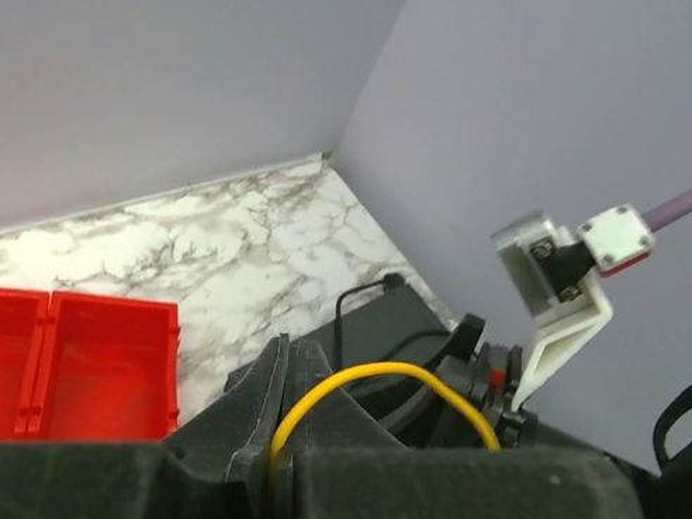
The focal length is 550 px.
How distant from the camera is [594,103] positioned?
2.056 ft

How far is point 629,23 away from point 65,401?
26.91 inches

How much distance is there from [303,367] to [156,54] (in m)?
0.556

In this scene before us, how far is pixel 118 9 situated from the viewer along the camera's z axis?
0.515m

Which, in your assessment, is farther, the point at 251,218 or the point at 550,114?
the point at 251,218

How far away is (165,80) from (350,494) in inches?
25.60

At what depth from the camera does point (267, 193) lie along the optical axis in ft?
2.686

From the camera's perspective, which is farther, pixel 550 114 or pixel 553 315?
pixel 550 114

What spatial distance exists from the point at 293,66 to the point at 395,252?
0.304 meters

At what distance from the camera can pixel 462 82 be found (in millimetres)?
738

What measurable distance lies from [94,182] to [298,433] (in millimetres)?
663

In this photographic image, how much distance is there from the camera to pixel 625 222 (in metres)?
0.210

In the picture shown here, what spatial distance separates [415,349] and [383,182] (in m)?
0.315

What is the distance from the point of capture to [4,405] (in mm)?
502

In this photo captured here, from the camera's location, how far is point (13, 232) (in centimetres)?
62.2

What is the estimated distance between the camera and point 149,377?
0.573m

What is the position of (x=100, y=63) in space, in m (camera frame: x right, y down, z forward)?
(-0.246, -0.196, 0.546)

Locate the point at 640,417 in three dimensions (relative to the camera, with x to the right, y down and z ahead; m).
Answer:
(0.364, 0.195, 0.686)

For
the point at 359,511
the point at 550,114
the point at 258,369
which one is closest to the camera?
the point at 359,511

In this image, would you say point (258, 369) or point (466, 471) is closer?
point (466, 471)

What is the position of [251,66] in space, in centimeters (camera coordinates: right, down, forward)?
(-11.7, -23.5, 67.8)

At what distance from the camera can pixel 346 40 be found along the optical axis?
29.49 inches

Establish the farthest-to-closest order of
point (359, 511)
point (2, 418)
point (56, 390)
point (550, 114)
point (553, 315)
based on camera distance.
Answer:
point (550, 114)
point (56, 390)
point (2, 418)
point (553, 315)
point (359, 511)
